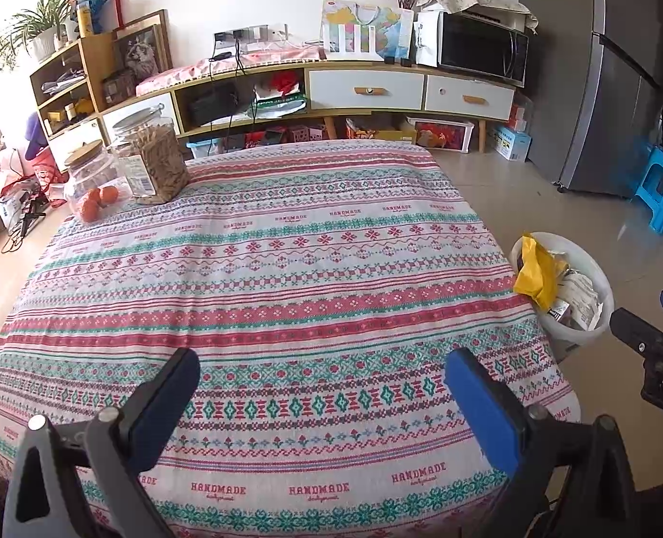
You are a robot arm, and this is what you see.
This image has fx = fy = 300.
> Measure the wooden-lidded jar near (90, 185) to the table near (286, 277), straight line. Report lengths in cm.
Around 39.7 centimetres
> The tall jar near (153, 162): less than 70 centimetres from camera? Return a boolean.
True
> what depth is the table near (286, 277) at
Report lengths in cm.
Around 30.2 centimetres
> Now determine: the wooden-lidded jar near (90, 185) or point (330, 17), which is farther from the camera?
Point (330, 17)
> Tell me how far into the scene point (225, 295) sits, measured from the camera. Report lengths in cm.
Around 28.6 centimetres
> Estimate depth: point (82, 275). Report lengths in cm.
Around 30.4 centimetres
